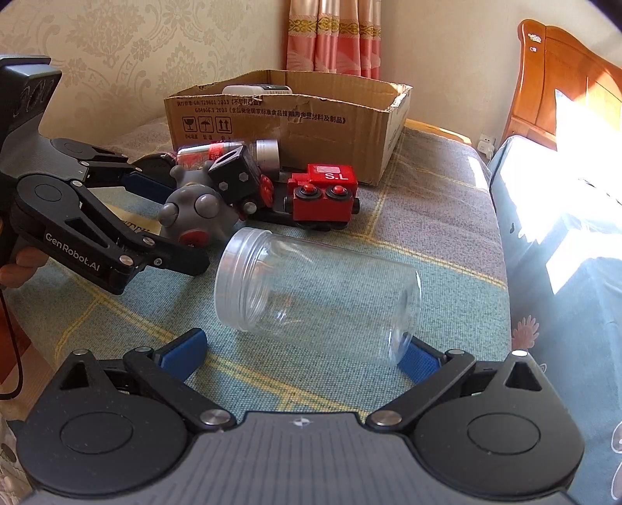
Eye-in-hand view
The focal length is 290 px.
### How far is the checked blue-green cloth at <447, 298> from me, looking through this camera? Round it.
~18 cm

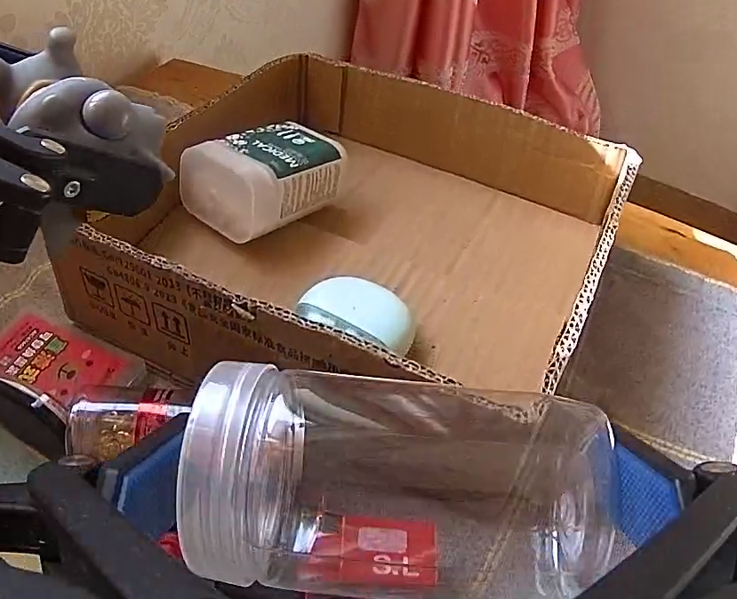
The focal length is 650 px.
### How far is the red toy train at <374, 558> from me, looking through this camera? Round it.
~12 cm

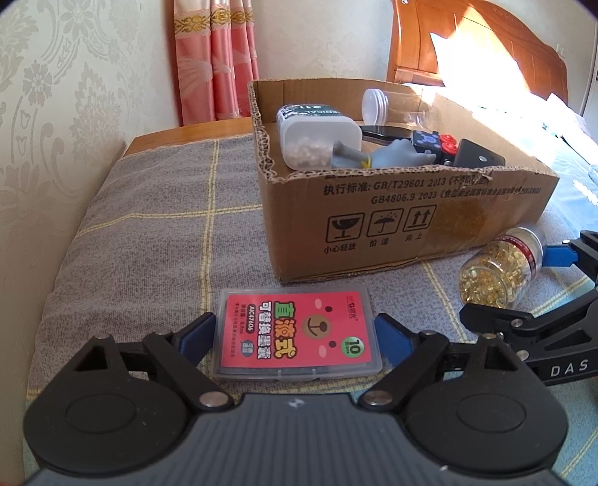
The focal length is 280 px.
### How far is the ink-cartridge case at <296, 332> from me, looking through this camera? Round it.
~14 cm

